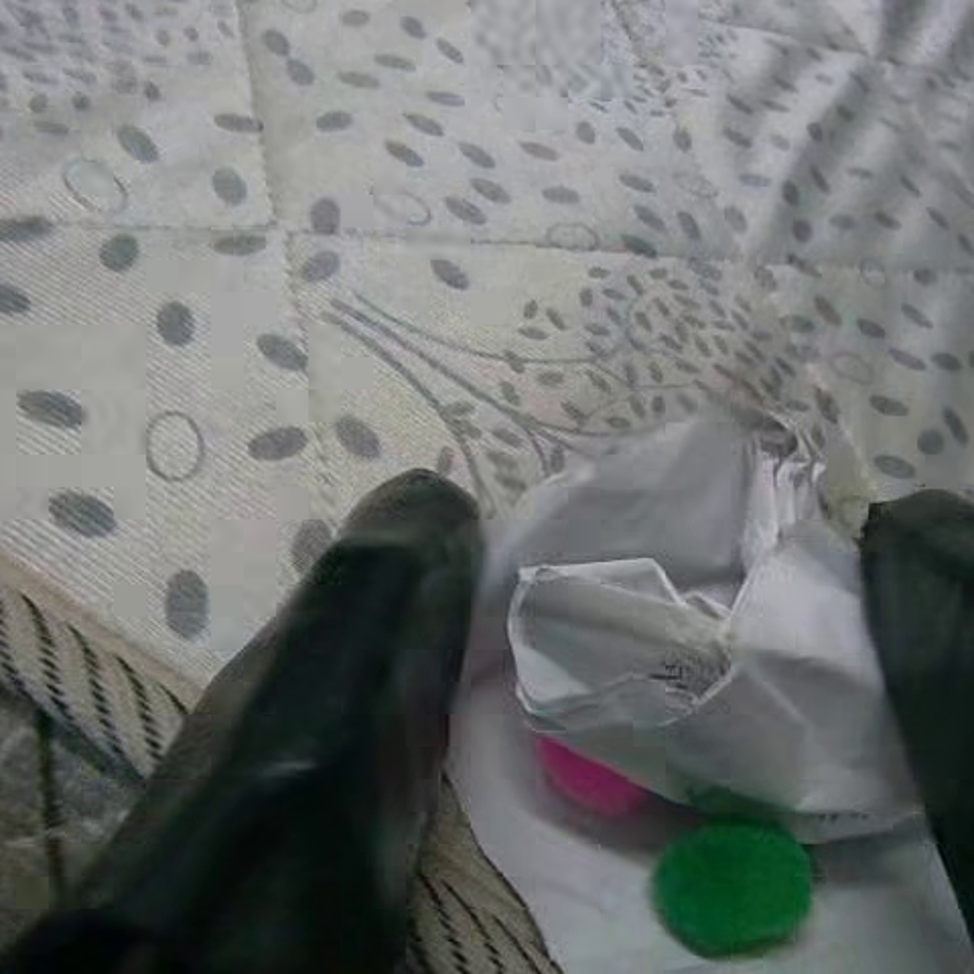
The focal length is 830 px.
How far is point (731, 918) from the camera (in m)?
0.09
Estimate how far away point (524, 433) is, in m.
0.13
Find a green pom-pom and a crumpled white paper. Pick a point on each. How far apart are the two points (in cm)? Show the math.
Green pom-pom: pixel (733, 885), depth ≈ 9.1 cm
Crumpled white paper: pixel (703, 632), depth ≈ 8.6 cm
Gap in the image plane ≈ 2.9 cm
Depth gap = 9.1 - 8.6 = 0.5 cm
Total distance = √(gap in the image plane² + depth gap²) = √(2.9² + 0.5²) = 2.9 cm
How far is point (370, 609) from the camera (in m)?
0.08
